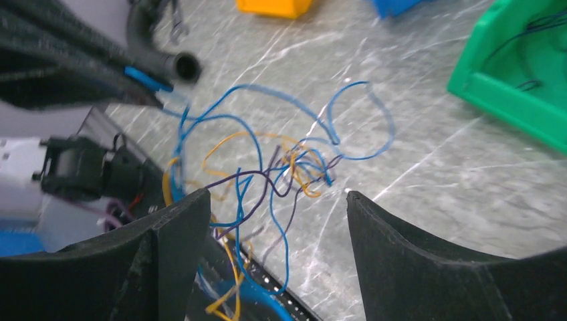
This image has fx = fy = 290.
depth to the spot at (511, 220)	25.4 cm
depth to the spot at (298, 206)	35.9 cm
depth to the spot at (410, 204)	29.8 cm
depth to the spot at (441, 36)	32.7 cm
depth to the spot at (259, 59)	45.9 cm
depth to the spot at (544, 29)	27.3 cm
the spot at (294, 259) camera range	34.3 cm
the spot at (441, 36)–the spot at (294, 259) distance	30.8 cm
